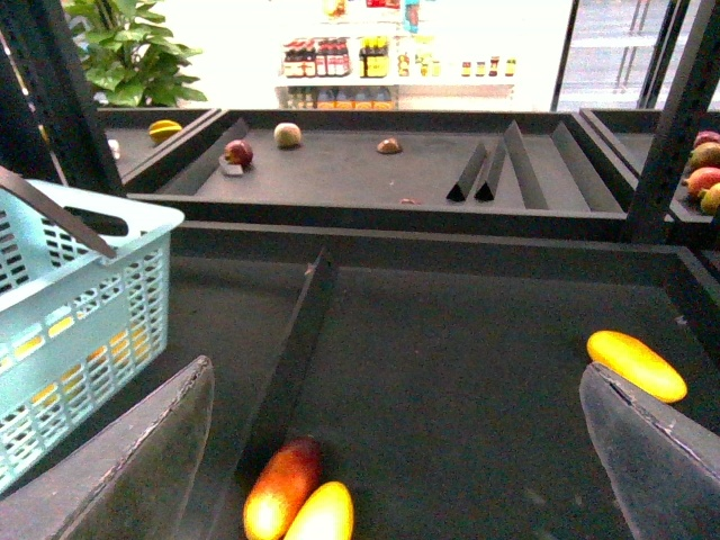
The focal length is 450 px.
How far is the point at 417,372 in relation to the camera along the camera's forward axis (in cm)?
63.2

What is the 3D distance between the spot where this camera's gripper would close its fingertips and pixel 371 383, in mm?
535

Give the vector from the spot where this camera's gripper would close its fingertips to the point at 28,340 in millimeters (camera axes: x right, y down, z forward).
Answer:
(-288, 32, 275)

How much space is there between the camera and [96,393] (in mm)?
483

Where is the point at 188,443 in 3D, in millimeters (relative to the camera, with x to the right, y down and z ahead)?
(-33, 33, 86)

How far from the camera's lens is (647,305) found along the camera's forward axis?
73.8cm

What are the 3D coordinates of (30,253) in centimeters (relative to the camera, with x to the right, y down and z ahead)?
(-44.4, -2.9, 59.8)

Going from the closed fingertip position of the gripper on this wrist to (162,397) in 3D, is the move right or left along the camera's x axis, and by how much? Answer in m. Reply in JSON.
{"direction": "left", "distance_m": 0.044}

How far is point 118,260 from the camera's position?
0.427 meters

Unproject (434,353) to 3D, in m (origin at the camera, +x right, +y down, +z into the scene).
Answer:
(0.111, 0.116, 0.662)

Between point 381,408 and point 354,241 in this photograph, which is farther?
point 354,241

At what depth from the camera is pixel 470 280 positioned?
81.0 cm

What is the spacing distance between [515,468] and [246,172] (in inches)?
40.90

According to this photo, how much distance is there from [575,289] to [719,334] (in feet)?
0.685

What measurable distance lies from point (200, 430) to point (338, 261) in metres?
0.768

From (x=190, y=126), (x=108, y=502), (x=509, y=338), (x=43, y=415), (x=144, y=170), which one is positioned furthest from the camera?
(x=190, y=126)

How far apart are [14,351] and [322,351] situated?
0.386 m

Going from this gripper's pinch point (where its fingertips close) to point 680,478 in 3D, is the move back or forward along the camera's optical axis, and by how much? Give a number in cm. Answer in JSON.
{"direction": "back", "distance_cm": 2.7}

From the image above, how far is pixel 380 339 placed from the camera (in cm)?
69.1

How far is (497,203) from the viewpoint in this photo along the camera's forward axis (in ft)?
3.434

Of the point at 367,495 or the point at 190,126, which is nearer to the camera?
the point at 367,495

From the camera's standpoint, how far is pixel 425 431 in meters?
0.552

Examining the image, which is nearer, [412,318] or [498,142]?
[412,318]

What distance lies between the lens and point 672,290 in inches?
29.09

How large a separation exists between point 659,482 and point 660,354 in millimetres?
692

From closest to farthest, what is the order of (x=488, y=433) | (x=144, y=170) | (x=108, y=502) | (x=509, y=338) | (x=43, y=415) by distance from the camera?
(x=108, y=502)
(x=43, y=415)
(x=488, y=433)
(x=509, y=338)
(x=144, y=170)

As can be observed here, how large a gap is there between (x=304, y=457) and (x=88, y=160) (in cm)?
77.0
